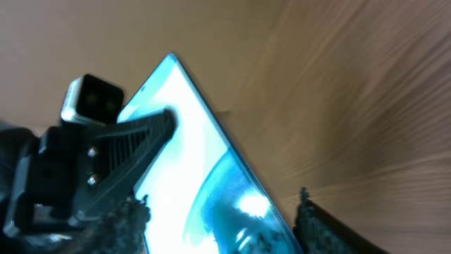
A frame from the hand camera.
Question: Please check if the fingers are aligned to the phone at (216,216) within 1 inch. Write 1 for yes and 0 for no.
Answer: 1

